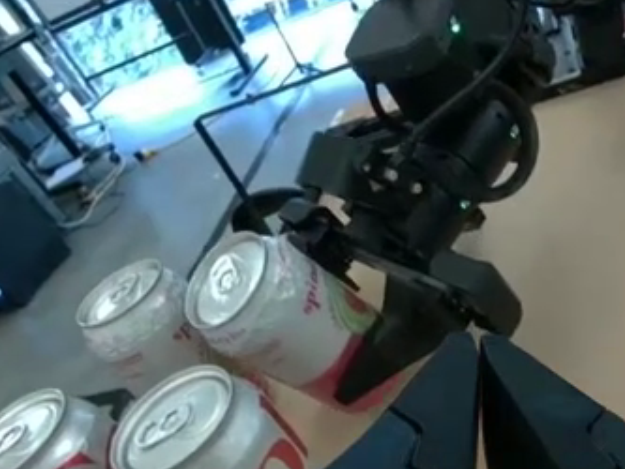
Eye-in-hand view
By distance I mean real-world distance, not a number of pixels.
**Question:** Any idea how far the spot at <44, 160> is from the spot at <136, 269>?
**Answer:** 366.3 centimetres

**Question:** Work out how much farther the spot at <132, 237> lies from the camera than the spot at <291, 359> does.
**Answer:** 254.0 centimetres

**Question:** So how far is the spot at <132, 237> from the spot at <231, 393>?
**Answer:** 272.5 centimetres

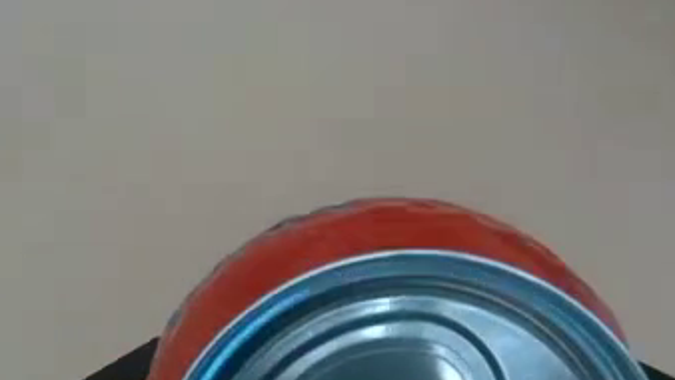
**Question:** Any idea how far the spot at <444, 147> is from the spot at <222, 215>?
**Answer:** 7.1 centimetres

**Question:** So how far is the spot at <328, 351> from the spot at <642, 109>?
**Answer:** 16.3 centimetres

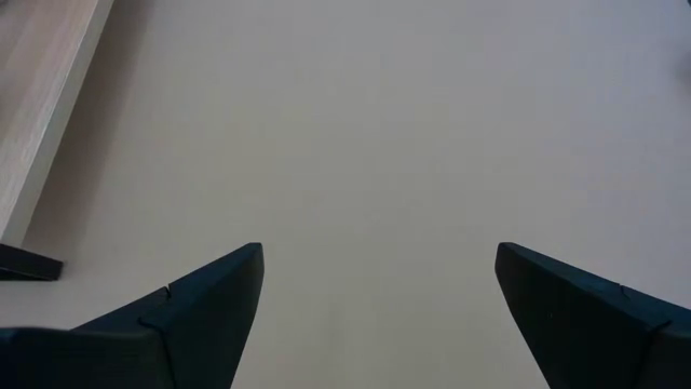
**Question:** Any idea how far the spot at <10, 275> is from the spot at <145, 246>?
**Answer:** 6.2 centimetres

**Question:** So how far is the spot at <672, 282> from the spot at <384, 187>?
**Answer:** 20.2 centimetres

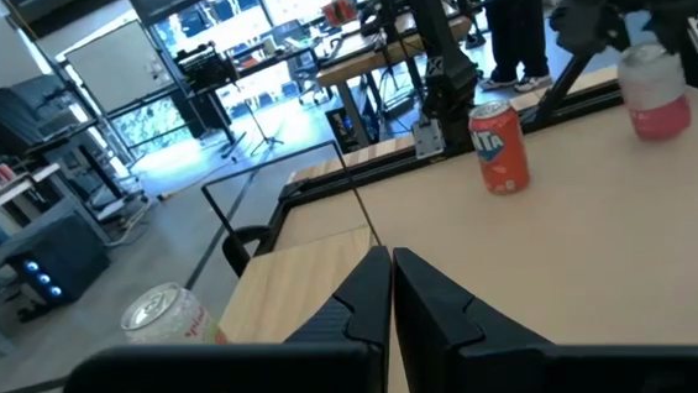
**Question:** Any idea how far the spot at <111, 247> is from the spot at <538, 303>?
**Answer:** 327.2 centimetres

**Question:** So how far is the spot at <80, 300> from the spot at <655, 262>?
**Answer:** 289.2 centimetres

